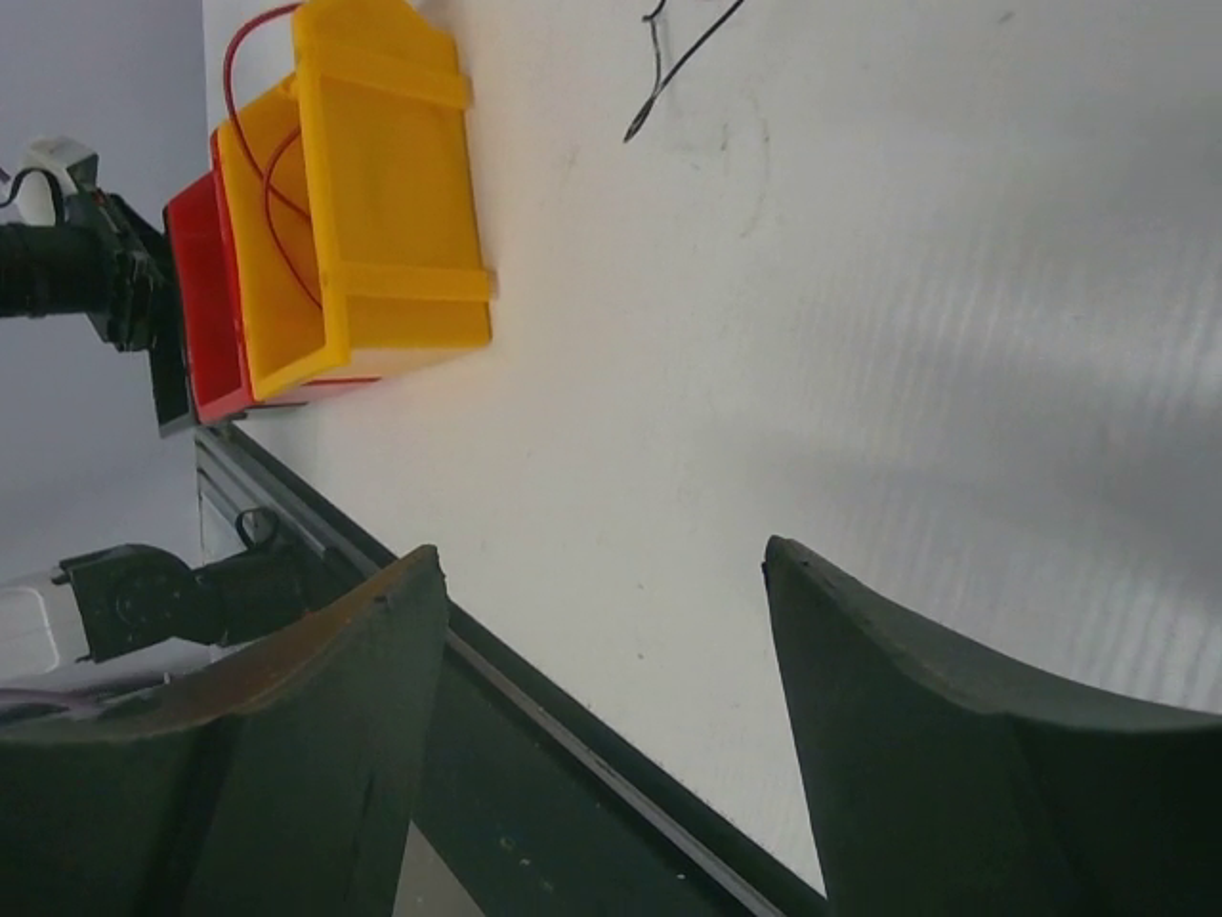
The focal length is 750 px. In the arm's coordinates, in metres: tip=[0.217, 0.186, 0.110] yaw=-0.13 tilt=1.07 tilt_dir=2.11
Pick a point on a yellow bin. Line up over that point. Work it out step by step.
Yellow bin: pixel (384, 253)
Spot straight below the gripper: (866, 500)
Gap right in the picture ≈ -0.193 m
Gap up in the picture ≈ 0.088 m
Picture right, in the arm's axes = (cos(yaw), sin(yaw)) = (cos(-0.13), sin(-0.13)) = (0.992, -0.130)
Picture up, in the arm's axes = (-sin(yaw), cos(yaw)) = (0.130, 0.992)
Move = gap right · picture right + gap up · picture up = -0.193 · (0.992, -0.130) + 0.088 · (0.130, 0.992) = (-0.180, 0.112) m
New position = tip + move = (0.217, 0.186) + (-0.180, 0.112) = (0.037, 0.298) m
Length of the move = √((-0.180)² + 0.112²) = 0.212 m
Lined up already (within 0.02 m)? 0.212 ≥ 0.02, so no
